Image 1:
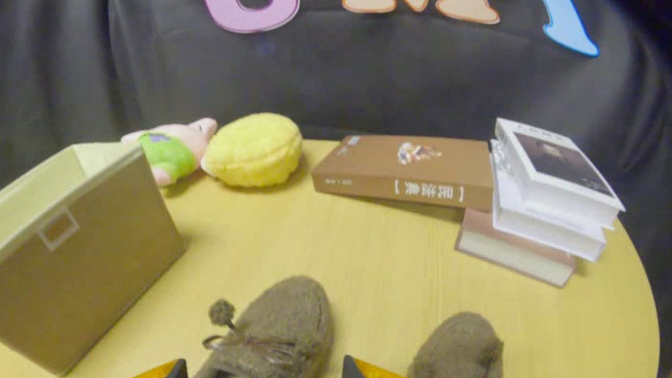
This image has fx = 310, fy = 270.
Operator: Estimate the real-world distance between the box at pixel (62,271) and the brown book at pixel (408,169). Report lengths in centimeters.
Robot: approximately 44.3 centimetres
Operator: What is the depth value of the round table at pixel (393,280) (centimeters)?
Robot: approximately 32.7 centimetres
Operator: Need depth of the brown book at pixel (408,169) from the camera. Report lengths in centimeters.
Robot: approximately 43.9 centimetres
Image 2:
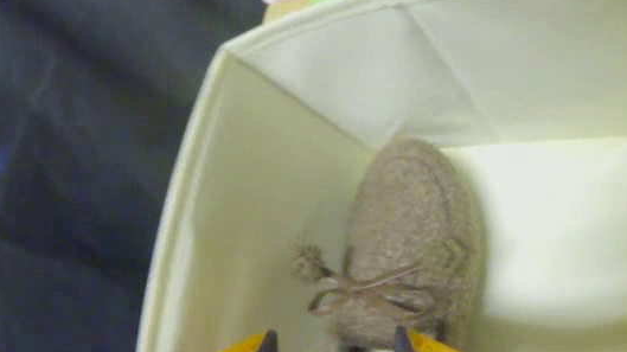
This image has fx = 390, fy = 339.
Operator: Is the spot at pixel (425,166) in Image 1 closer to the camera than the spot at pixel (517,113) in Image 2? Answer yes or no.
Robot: no
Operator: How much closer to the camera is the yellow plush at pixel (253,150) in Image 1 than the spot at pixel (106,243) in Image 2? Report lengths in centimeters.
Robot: 9.8 centimetres
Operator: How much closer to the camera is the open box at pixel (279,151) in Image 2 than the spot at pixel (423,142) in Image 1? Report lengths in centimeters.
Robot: 32.0 centimetres
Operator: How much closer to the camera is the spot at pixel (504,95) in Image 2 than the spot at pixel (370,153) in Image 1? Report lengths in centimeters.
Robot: 33.0 centimetres
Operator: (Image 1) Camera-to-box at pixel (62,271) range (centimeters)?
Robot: approximately 19.3 centimetres
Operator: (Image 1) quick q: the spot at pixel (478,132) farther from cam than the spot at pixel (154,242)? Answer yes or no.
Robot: yes
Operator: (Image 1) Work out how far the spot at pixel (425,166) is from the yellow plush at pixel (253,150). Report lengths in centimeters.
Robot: approximately 25.2 centimetres
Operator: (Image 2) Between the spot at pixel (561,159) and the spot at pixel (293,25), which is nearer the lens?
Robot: the spot at pixel (293,25)
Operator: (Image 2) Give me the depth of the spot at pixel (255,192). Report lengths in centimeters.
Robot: approximately 18.9 centimetres
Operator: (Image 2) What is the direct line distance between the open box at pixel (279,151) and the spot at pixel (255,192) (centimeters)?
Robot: approximately 3.0 centimetres
